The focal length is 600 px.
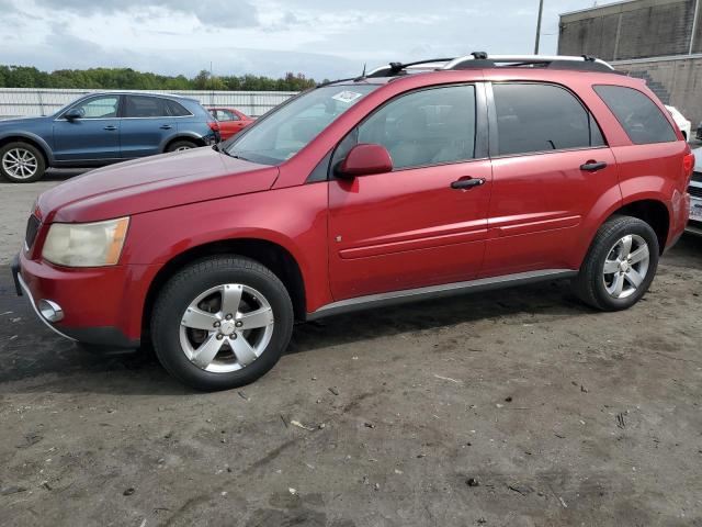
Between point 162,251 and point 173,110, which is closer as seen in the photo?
point 162,251

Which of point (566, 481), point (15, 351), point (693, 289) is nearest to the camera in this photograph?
point (566, 481)

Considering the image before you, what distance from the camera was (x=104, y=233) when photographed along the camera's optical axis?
2.96 m

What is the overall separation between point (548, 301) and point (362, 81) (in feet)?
7.42

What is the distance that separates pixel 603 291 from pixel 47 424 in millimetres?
3644

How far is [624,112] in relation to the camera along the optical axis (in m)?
4.30

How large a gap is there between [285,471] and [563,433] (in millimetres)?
1338

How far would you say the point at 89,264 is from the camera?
2.96 meters

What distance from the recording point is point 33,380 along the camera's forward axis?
133 inches

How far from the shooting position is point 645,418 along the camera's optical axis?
303 centimetres

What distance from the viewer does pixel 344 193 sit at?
11.0 ft

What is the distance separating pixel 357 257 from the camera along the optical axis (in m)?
3.45

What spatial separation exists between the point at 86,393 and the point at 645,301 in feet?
13.4

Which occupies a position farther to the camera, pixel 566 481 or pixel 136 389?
pixel 136 389

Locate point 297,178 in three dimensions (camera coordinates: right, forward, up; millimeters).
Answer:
(-291, 3291, 465)

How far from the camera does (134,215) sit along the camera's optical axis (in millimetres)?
2977

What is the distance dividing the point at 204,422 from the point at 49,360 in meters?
1.29

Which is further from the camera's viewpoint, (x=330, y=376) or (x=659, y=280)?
(x=659, y=280)

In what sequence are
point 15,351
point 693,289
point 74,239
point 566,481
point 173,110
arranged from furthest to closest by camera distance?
point 173,110 → point 693,289 → point 15,351 → point 74,239 → point 566,481

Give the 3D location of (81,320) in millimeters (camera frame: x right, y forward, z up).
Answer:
(-1340, 2994, -281)

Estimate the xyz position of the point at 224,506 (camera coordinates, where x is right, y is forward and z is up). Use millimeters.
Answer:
(-496, 2357, -952)

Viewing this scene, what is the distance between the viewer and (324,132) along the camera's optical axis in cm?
345

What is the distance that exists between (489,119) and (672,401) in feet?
6.37
